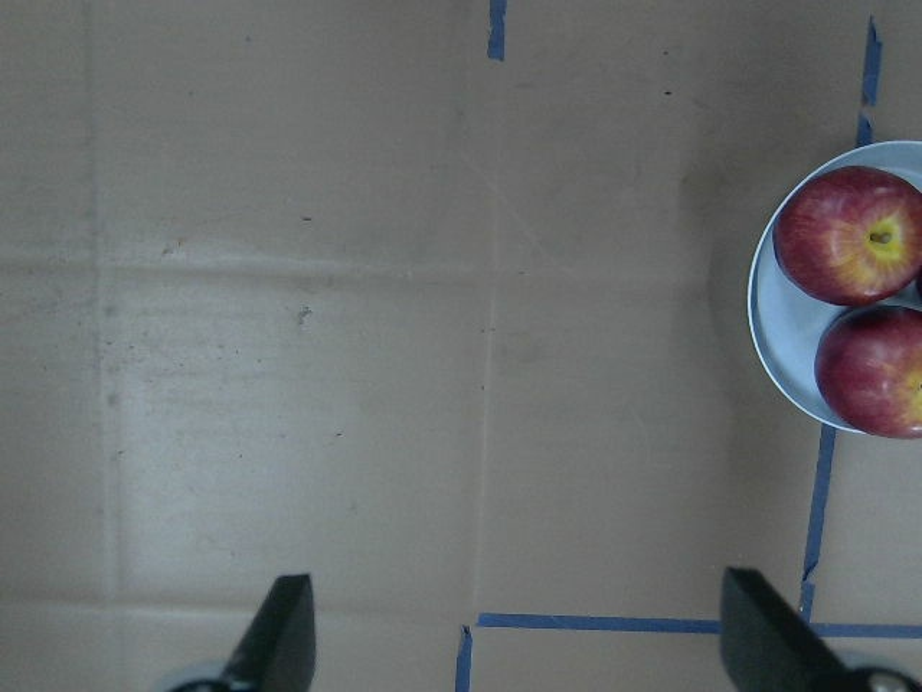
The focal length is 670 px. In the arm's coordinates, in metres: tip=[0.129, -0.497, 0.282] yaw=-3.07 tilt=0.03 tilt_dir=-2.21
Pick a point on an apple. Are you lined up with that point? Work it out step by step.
Apple: at (846, 237)
Where the gripper would land: (476, 402)
Gap right in the image ≈ 0.199 m
Gap up in the image ≈ 0.097 m
Image right, in the arm's axes = (cos(yaw), sin(yaw)) = (cos(-3.07), sin(-3.07)) = (-0.997, -0.072)
Image up, in the arm's axes = (-sin(yaw), cos(yaw)) = (0.072, -0.997)
Move = gap right * image right + gap up * image up = 0.199 * (-0.997, -0.072) + 0.097 * (0.072, -0.997) = (-0.191, -0.111) m
New position = tip + move = (0.129, -0.497) + (-0.191, -0.111) = (-0.062, -0.608) m
Length of the move = sqrt((-0.191)^2 + (-0.111)^2) = 0.221 m
Lined up (within 0.02 m)? 0.221 >= 0.02, so no
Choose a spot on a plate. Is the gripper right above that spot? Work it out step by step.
Plate: at (788, 320)
Where the gripper would land: (476, 402)
Gap right in the image ≈ 0.201 m
Gap up in the image ≈ 0.049 m
Image right, in the arm's axes = (cos(yaw), sin(yaw)) = (cos(-3.07), sin(-3.07)) = (-0.997, -0.072)
Image up, in the arm's axes = (-sin(yaw), cos(yaw)) = (0.072, -0.997)
Move = gap right * image right + gap up * image up = 0.201 * (-0.997, -0.072) + 0.049 * (0.072, -0.997) = (-0.197, -0.063) m
New position = tip + move = (0.129, -0.497) + (-0.197, -0.063) = (-0.068, -0.560) m
Length of the move = sqrt((-0.197)^2 + (-0.063)^2) = 0.207 m
Lined up (within 0.02 m)? 0.207 >= 0.02, so no
